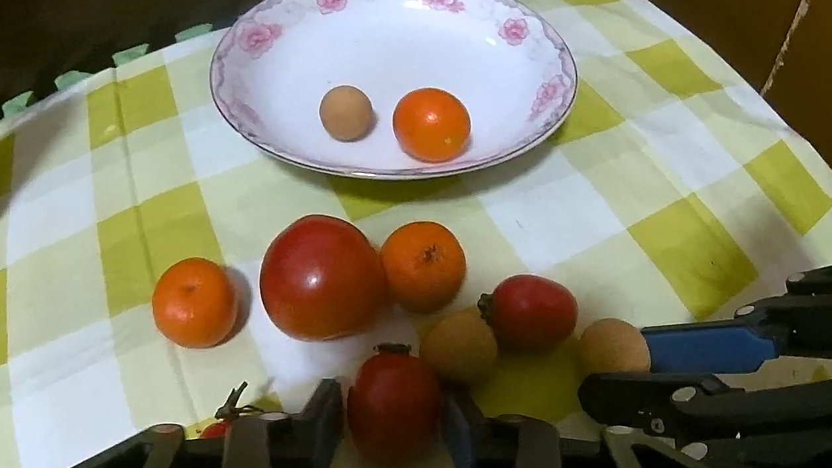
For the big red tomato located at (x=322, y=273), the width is 4.2 centimetres.
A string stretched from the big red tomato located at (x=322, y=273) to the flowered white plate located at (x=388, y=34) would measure 18.6 centimetres.
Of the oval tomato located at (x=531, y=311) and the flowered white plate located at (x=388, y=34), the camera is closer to the oval tomato.
